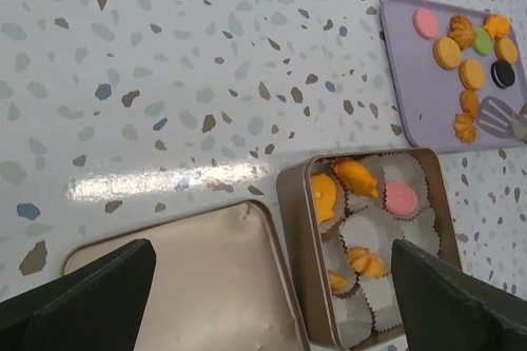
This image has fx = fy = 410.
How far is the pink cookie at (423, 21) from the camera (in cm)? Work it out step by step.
Actual size ≈ 4.5 cm
Edge pixels: (415, 12), (436, 34)
Size in pixels = √((436 − 415)² + (34 − 12)²) = 30 px
Distance from the camera = focal length × actual size / size in pixels = 410 × 4.5 / 30 = 61.5 cm
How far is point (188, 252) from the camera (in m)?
0.360
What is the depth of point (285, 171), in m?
0.411
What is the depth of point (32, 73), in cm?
32.4
